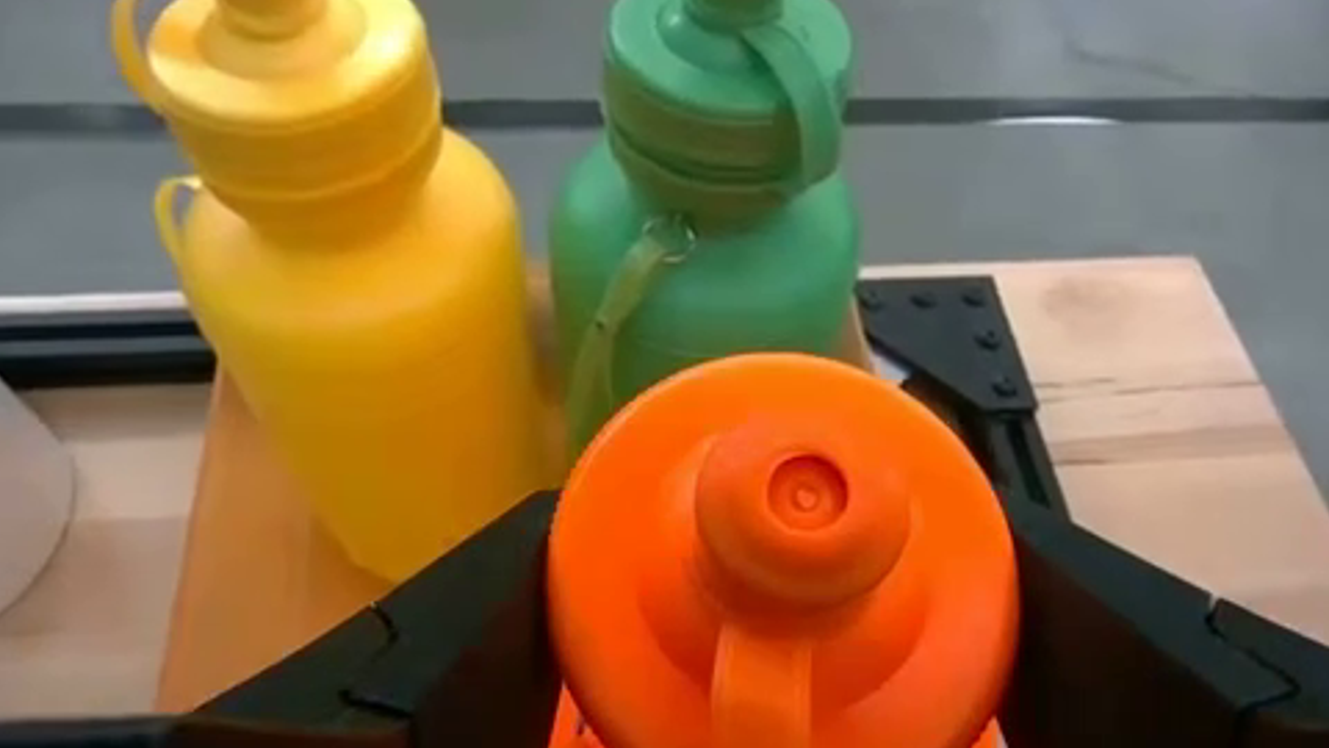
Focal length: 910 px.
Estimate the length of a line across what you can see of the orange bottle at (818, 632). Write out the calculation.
Real span ~ 4.3 cm
Opposite edges: (551, 611), (1015, 648)
Apparent span = sqrt((1015 - 551)**2 + (648 - 611)**2) = 465 px
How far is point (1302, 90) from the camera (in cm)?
188.3
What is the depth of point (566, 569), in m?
0.084
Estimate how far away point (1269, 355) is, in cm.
148.4
